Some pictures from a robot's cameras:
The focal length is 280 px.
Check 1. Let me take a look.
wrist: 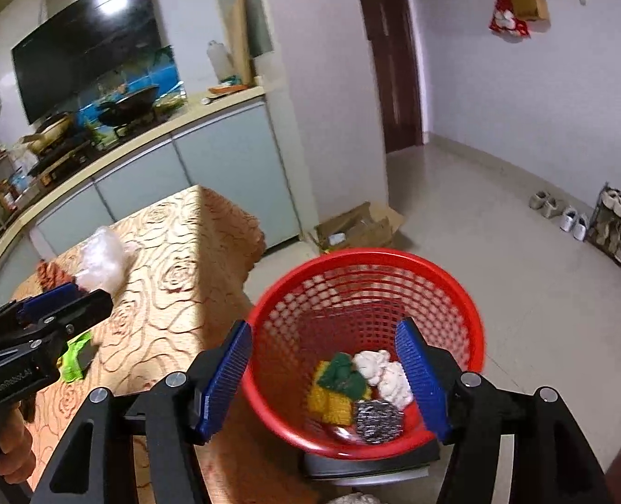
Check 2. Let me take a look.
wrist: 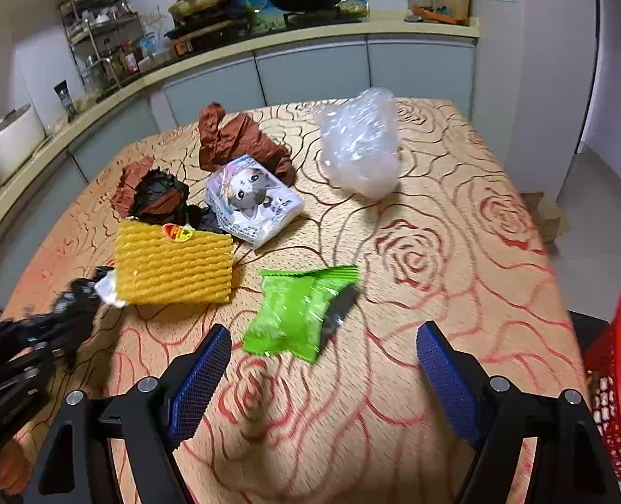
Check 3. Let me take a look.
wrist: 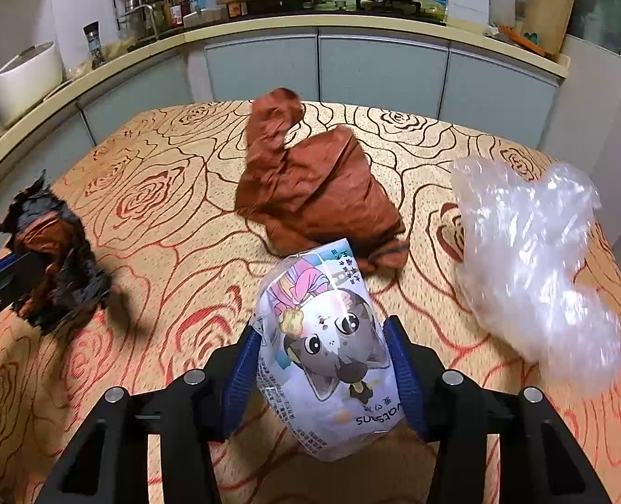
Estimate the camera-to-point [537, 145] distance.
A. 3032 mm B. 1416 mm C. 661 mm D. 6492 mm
C
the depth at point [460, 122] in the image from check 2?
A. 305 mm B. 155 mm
A
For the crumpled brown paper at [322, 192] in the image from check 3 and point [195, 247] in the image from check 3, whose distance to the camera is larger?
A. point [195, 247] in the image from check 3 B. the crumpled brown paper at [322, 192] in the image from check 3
A
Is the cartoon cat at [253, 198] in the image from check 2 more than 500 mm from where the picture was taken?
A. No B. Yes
A
